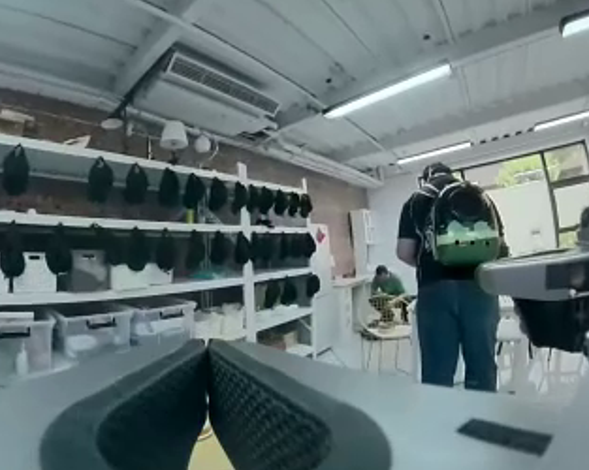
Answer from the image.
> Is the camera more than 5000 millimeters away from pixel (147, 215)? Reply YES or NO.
NO
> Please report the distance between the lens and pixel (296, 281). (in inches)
112.2 inches
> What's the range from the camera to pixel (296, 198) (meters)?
2.895 meters
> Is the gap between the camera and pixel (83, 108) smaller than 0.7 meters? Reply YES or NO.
NO
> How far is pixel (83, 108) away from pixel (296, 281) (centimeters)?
253.1 centimeters
